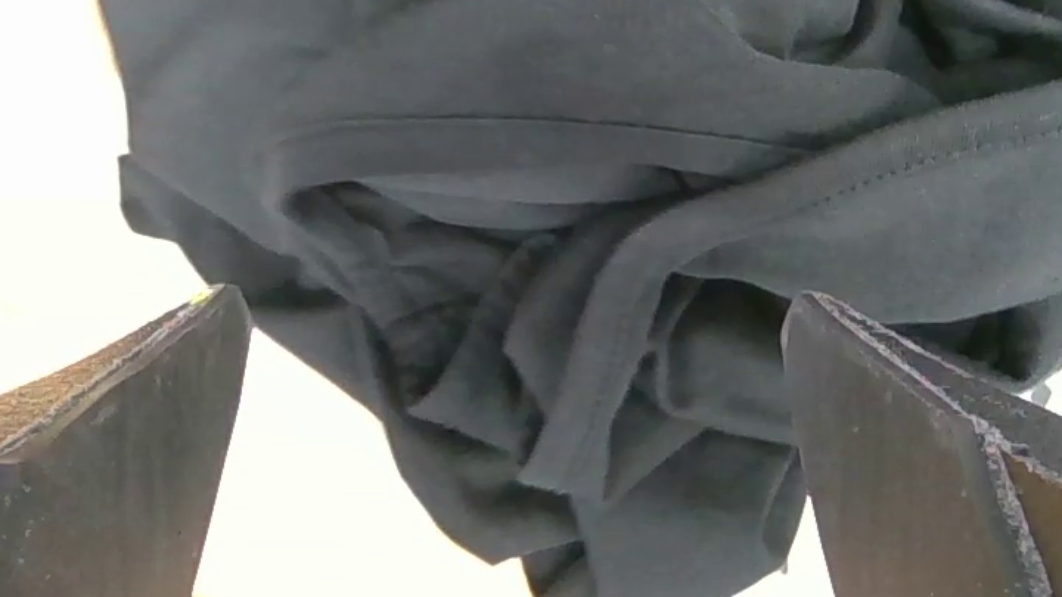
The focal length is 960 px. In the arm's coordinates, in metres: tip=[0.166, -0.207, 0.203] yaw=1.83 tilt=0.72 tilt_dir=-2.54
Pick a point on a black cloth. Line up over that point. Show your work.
Black cloth: pixel (627, 53)
Going straight down, the gripper lands at: (591, 234)
Gap right in the image ≈ 0.014 m
Gap up in the image ≈ 0.041 m
Image right, in the arm's axes = (cos(yaw), sin(yaw)) = (cos(1.83), sin(1.83)) = (-0.256, 0.967)
Image up, in the arm's axes = (-sin(yaw), cos(yaw)) = (-0.967, -0.256)
Move = gap right × image right + gap up × image up = 0.014 × (-0.256, 0.967) + 0.041 × (-0.967, -0.256) = (-0.043, 0.003) m
Goal = tip + move = (0.166, -0.207) + (-0.043, 0.003) = (0.123, -0.204) m
Length of the move = √((-0.043)² + 0.003²) = 0.043 m
Already lined up (within 0.02 m)? 0.043 ≥ 0.02, so no
